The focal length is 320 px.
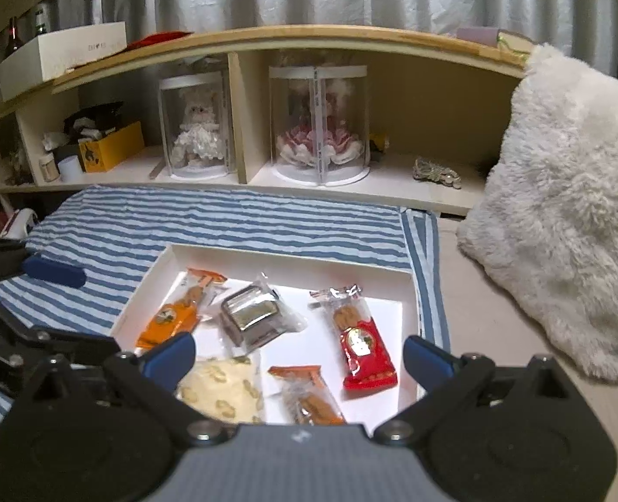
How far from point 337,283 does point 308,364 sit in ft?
0.360

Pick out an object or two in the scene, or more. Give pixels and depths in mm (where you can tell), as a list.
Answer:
- orange packet (175,315): 343 mm
- pale yellow packet (222,386): 285 mm
- fluffy white pillow (570,210): 286 mm
- clear cracker packet (309,397)
- silver packet (252,315): 336 mm
- shallow white tray (292,260): 388 mm

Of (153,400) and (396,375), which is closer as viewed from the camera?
(153,400)

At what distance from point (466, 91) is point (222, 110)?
21.28 inches

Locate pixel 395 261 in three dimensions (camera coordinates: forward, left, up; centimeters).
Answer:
(43.3, -11.8, -1.4)

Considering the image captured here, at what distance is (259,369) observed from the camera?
321mm

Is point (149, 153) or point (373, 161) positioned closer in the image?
point (373, 161)

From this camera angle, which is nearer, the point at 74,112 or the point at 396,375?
the point at 396,375

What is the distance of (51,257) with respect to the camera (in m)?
0.438

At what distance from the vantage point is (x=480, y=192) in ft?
1.905

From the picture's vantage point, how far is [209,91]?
0.549 m

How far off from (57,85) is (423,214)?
2.753 ft

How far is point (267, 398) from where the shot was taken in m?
0.299

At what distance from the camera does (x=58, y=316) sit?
35.6cm

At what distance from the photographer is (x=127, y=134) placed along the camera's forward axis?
0.756 m

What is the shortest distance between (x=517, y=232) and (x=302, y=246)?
0.302 meters

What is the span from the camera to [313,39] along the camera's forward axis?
411 mm

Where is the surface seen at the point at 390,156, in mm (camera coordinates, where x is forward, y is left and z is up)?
(695, -185, 215)
